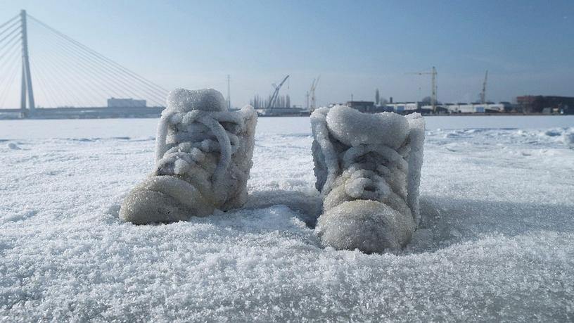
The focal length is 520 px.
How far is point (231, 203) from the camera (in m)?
0.708
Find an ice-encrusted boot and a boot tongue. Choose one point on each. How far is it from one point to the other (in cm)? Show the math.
Ice-encrusted boot: pixel (367, 177), depth ~ 63.4 cm
Boot tongue: pixel (366, 127), depth ~ 68.3 cm
Difference across the image ~ 6.4 cm
Depth difference = 68.3 - 63.4 = 4.9 cm
Distance = sqrt(difference across the image**2 + depth difference**2) = sqrt(6.4**2 + 4.9**2) = 8.1 cm
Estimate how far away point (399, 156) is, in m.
0.671
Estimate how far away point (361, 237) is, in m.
0.526
